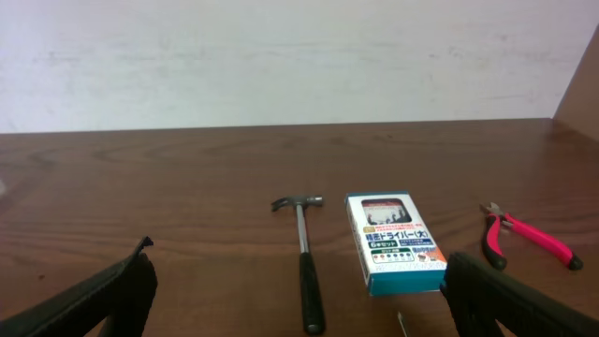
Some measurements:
Q1. Width of the box at (x=402, y=260) please. Answer in centimeters. Tell me briefly.
A1. The width across the box at (x=402, y=260) works out to 7.9 cm.

Q2. Estimate the real-world distance between the hammer at (x=313, y=313) and the box at (x=402, y=260). Answer in centimeters. Tell me briefly.
A2. The straight-line distance between the hammer at (x=313, y=313) and the box at (x=402, y=260) is 9.8 cm.

